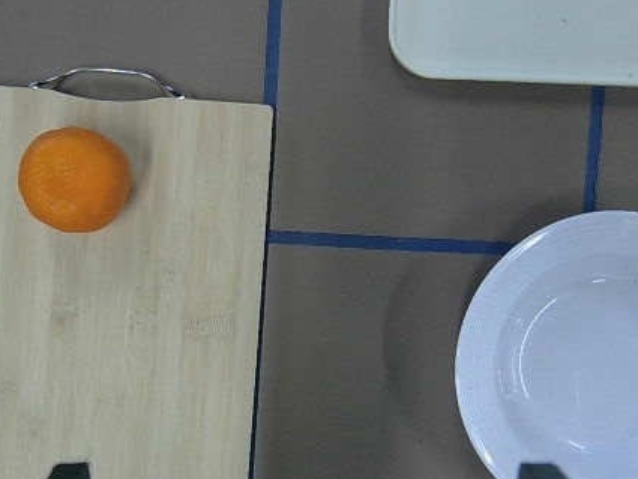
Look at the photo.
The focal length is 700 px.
With the round plate near (578, 367) as the reference, is the orange near (75, 171) down or up on screen?
Up.

which way does the round plate near (578, 367) need to move to get to the orange near (75, 171)? left or right?
Left.

Can you confirm whether the orange near (75, 171) is narrower than 30 millimeters?
No.

